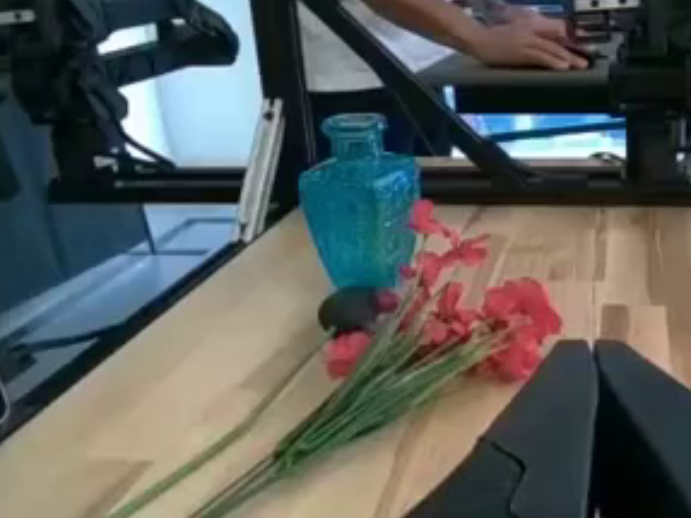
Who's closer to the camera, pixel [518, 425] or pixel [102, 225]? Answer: pixel [518, 425]
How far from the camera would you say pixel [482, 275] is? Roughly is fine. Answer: 61cm
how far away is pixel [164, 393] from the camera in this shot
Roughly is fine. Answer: 50cm
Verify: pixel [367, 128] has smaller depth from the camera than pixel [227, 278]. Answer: yes
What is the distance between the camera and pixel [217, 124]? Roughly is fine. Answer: 383cm
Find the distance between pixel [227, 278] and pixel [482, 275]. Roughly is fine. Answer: 21cm
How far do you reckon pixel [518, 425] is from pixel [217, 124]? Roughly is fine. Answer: 385cm
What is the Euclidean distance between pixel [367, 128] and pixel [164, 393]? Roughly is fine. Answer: 22cm
